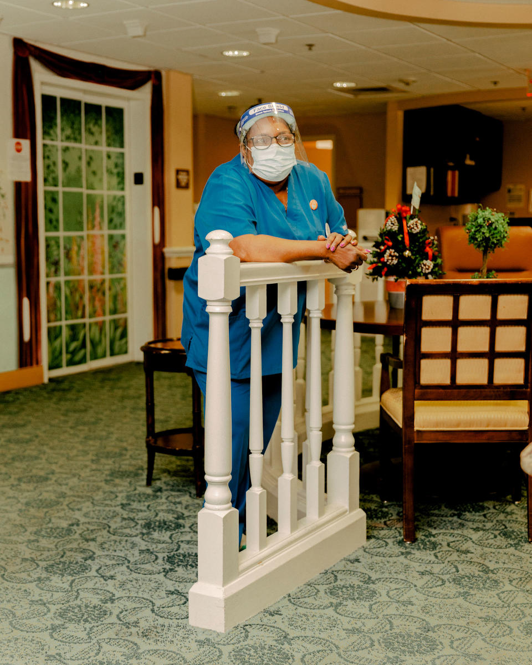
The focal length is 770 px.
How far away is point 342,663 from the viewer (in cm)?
201

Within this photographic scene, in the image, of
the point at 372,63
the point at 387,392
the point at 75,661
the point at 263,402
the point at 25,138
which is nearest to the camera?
the point at 75,661

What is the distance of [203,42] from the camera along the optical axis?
6.07 meters

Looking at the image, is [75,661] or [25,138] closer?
[75,661]

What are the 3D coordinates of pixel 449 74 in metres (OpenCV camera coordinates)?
(1.79, -2.52, 7.54)

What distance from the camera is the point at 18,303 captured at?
5.83m

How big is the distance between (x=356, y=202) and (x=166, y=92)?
416 centimetres

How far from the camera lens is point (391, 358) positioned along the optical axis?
3297 mm

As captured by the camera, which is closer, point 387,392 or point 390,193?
point 387,392

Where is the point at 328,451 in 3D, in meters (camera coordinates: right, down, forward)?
(0.33, 0.63, 4.08)

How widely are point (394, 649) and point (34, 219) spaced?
468 cm

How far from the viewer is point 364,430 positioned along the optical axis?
4.53m

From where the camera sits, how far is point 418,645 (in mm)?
2094

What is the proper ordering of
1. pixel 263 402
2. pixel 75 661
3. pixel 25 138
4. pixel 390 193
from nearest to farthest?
pixel 75 661 < pixel 263 402 < pixel 25 138 < pixel 390 193

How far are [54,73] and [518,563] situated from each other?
200 inches

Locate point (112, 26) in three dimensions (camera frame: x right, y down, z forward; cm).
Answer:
(-110, -219, 554)

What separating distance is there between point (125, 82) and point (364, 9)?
244 cm

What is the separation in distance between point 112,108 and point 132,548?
4950 mm

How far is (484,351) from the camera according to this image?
270 cm

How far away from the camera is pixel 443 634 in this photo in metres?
2.15

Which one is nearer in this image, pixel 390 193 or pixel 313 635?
pixel 313 635

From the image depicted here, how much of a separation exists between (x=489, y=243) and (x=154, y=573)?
2.11m

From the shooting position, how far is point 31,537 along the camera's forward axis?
9.43 ft
